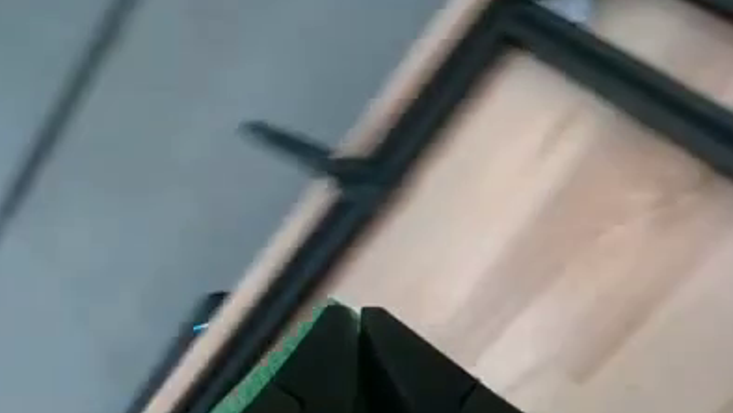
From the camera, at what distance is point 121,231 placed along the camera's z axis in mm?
1589

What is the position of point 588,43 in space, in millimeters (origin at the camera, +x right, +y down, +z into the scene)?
(104, -77, 304)

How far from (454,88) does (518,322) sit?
0.127 meters

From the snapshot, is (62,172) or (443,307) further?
(62,172)

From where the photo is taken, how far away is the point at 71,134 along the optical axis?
1740 mm

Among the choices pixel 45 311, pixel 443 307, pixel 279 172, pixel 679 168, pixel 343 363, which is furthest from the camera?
pixel 45 311

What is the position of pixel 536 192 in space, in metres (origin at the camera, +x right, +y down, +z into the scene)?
(0.085, -0.007, 0.320)

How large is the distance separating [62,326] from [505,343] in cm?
165.9

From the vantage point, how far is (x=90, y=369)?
1.574m

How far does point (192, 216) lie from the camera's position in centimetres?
148.4

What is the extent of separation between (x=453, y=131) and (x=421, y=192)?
0.038m

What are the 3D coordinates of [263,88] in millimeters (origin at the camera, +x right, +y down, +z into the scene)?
(-248, -280, 1439)

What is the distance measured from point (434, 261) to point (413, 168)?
0.176ft

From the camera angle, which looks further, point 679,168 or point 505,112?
point 505,112

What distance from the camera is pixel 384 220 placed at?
0.353 m

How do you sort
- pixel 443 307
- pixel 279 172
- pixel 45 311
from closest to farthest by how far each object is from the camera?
1. pixel 443 307
2. pixel 279 172
3. pixel 45 311

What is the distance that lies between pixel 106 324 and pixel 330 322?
165.4cm

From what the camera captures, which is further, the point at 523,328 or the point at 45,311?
the point at 45,311

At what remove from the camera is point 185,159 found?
1519 mm

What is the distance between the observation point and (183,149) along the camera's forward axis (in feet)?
5.012

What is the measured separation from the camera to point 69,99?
5.783 feet

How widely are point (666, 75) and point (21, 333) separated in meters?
1.920

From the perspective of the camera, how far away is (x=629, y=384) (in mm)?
290
